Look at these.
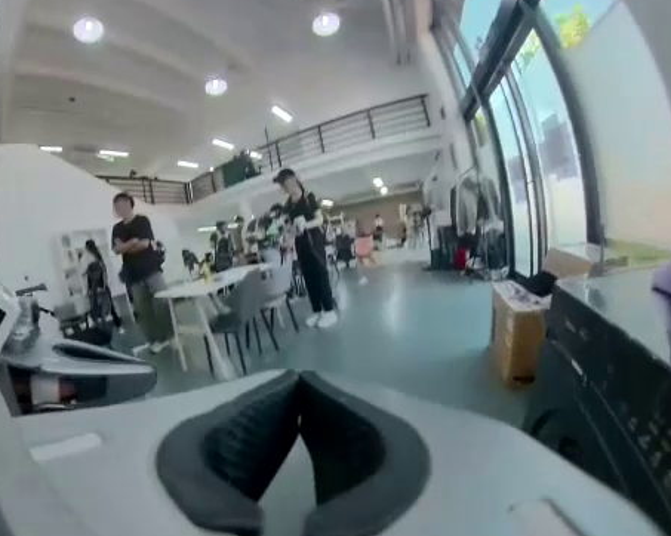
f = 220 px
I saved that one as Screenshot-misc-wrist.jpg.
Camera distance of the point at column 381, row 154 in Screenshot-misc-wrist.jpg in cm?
464 centimeters.
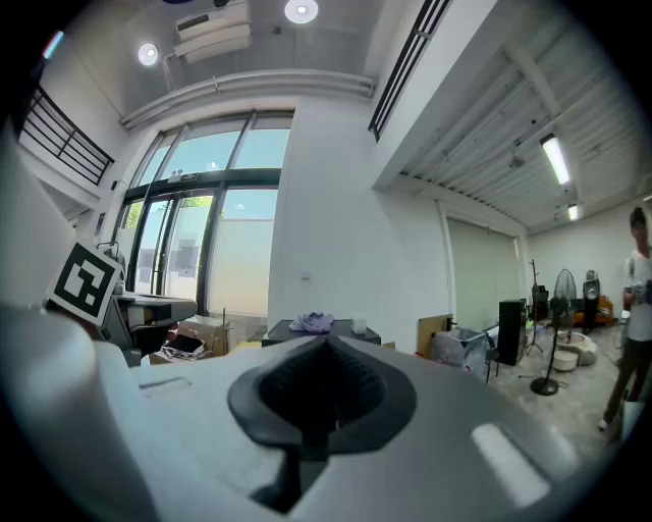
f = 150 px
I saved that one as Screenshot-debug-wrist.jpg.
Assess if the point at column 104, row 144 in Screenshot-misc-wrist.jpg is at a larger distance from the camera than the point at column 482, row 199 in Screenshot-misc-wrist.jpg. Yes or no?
Yes.
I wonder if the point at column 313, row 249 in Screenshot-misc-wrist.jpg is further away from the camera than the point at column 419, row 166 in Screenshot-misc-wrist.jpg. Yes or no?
No.
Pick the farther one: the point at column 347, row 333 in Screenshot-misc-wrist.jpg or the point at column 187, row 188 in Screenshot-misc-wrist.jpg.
The point at column 187, row 188 in Screenshot-misc-wrist.jpg.
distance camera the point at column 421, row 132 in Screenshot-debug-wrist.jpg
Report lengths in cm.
95 centimeters.
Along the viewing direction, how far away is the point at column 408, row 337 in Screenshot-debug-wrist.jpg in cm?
153 centimeters.
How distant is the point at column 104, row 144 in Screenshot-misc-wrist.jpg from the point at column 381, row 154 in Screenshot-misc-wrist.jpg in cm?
735 centimeters.
